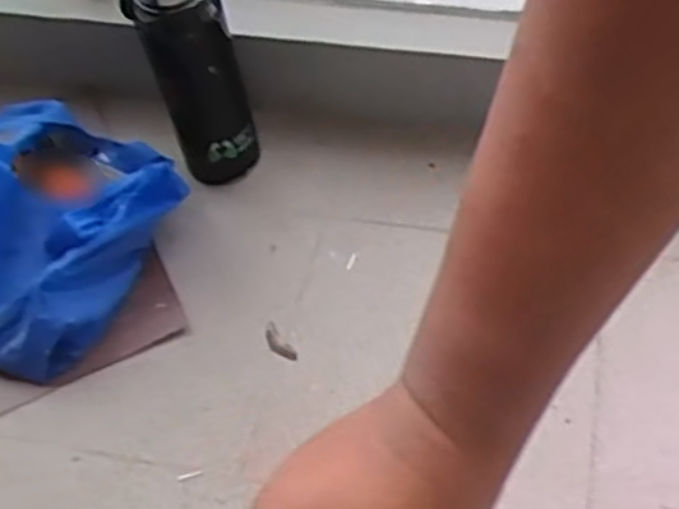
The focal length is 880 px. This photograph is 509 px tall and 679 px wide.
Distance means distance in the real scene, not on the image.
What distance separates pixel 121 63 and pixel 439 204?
1.477 ft

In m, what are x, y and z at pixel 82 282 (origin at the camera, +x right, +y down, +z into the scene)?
(-0.248, 0.026, 0.885)

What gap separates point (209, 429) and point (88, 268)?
0.665ft

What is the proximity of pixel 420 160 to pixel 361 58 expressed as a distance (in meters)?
0.133

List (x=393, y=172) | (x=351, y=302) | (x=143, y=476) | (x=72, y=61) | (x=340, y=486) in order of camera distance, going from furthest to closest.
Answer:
(x=72, y=61) > (x=393, y=172) > (x=351, y=302) > (x=143, y=476) > (x=340, y=486)

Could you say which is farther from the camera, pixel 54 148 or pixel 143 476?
pixel 54 148

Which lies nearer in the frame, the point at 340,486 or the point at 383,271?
the point at 340,486

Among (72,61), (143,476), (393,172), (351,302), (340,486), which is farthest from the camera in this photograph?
(72,61)

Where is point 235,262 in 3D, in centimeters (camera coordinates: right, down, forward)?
(-11.0, 0.8, 95.6)

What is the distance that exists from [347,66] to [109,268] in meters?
0.335

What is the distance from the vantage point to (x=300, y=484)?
0.332 metres

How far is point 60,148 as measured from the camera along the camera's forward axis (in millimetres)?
1009

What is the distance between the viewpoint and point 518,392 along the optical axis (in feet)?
1.039

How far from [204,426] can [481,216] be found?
0.574m

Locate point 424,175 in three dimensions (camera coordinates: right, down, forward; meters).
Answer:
(0.096, -0.090, 0.996)

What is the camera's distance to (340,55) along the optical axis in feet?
3.211

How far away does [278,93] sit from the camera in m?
1.029

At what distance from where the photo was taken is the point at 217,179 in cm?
102.0

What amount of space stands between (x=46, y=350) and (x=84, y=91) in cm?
38.2

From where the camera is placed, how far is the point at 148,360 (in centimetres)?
89.0

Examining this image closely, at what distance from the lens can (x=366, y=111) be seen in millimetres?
1009

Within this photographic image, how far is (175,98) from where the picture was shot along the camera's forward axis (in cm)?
92.4

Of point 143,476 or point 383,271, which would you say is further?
point 383,271
